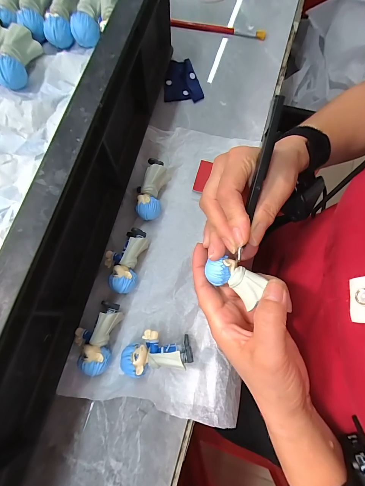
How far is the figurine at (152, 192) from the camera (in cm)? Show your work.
Opposite edges: (160, 161), (143, 220)
Real size ≈ 6.5 cm
Size in pixels = √((160 − 143)² + (220 − 161)²) = 61 px
Focal length ≈ 250 px
Distance from the camera = focal length × real size / size in pixels = 250 × 6.5 / 61 = 26.6 cm
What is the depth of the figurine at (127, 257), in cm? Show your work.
Opposite edges: (135, 227), (115, 291)
Real size ≈ 6.5 cm
Size in pixels = √((135 − 115)² + (291 − 227)²) = 67 px
Distance from the camera = focal length × real size / size in pixels = 250 × 6.5 / 67 = 24.3 cm
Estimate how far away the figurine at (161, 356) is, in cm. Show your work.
Opposite edges: (120, 361), (191, 346)
Real size ≈ 6.4 cm
Size in pixels = √((191 − 120)² + (361 − 346)²) = 73 px
Distance from the camera = focal length × real size / size in pixels = 250 × 6.4 / 73 = 21.9 cm
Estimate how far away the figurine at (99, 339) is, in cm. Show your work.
Opposite edges: (106, 301), (85, 374)
Real size ≈ 6.7 cm
Size in pixels = √((106 − 85)² + (374 − 301)²) = 76 px
Distance from the camera = focal length × real size / size in pixels = 250 × 6.7 / 76 = 22.0 cm
